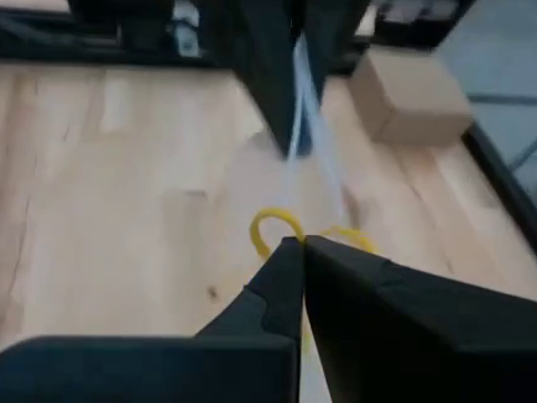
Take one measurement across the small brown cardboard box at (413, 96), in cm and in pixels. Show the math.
Real size ≈ 12.6 cm
Endpoints: (351, 94), (465, 98)
Size in the image = √((465 - 351)² + (98 - 94)²) = 114 px
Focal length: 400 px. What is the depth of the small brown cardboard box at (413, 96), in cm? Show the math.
Distance = focal length × real size / size in the image = 400 × 12.6 / 114 = 44.2 cm
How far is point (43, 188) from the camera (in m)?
0.328
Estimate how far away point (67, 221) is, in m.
0.315
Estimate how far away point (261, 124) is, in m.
0.428
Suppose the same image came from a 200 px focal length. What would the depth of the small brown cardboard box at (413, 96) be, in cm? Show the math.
Distance = focal length × real size / size in the image = 200 × 12.6 / 114 = 22.1 cm
